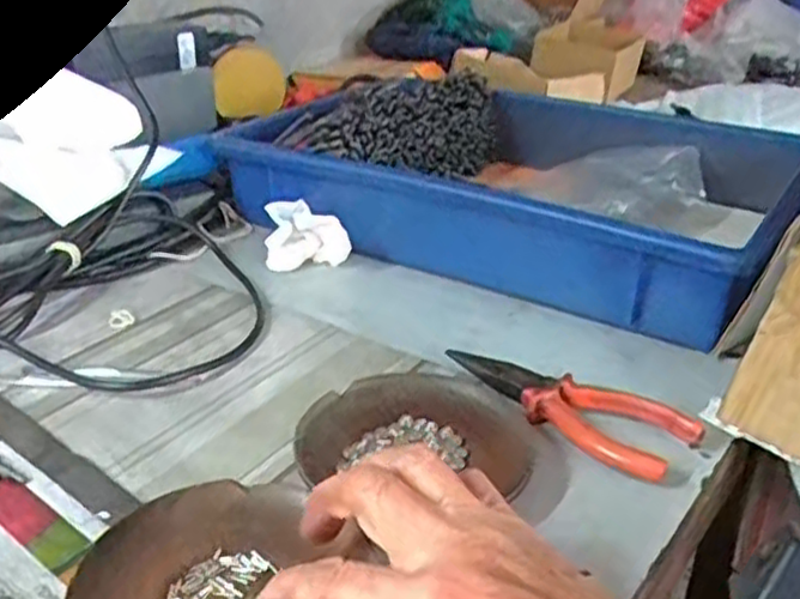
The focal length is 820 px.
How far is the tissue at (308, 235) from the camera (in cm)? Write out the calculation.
Edges: (264, 242), (351, 242)
True size ≈ 6.6 cm
Size in the image = 351 - 264 = 87 px
Depth = focal length · true size / size in the image = 820 · 6.6 / 87 = 62.2 cm
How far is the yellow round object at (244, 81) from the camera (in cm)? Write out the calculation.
Edges: (247, 43), (247, 117)
True size ≈ 7.0 cm
Size in the image = 117 - 43 = 74 px
Depth = focal length · true size / size in the image = 820 · 7.0 / 74 = 77.6 cm
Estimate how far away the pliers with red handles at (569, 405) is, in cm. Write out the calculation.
Edges: (459, 351), (696, 447)
True size ≈ 13.9 cm
Size in the image = √((696 - 459)² + (447 - 351)²) = 256 px
Depth = focal length · true size / size in the image = 820 · 13.9 / 256 = 44.5 cm
